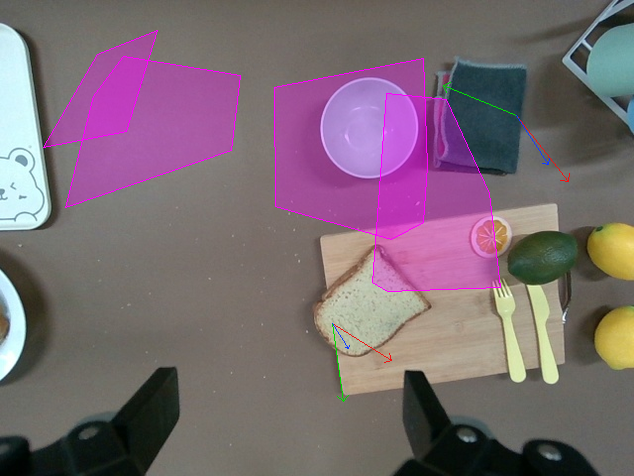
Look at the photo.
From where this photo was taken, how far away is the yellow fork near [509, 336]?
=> Approximately 545 millimetres.
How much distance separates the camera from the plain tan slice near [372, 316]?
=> Approximately 528 millimetres.
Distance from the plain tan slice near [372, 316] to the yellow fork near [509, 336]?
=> Approximately 203 millimetres.
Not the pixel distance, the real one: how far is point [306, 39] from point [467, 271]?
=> Approximately 382 millimetres.
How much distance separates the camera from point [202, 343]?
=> Approximately 565 millimetres.
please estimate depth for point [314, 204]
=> Approximately 535 millimetres.
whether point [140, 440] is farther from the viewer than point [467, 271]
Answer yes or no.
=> No.
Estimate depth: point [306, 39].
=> Approximately 502 millimetres.
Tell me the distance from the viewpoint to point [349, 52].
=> Approximately 505 millimetres.
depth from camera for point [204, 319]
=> Approximately 559 millimetres.
